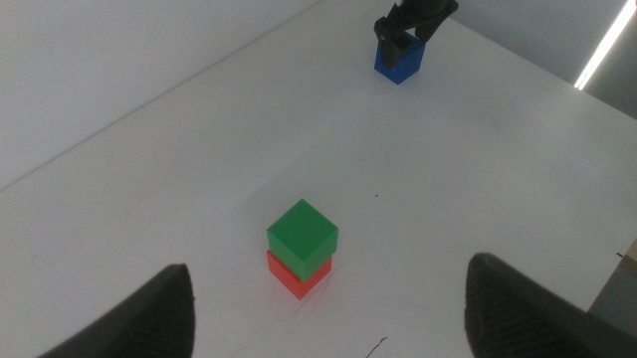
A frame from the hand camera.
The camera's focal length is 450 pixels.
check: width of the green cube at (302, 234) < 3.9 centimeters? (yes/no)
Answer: no
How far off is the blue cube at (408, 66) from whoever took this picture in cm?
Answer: 69.1 centimeters
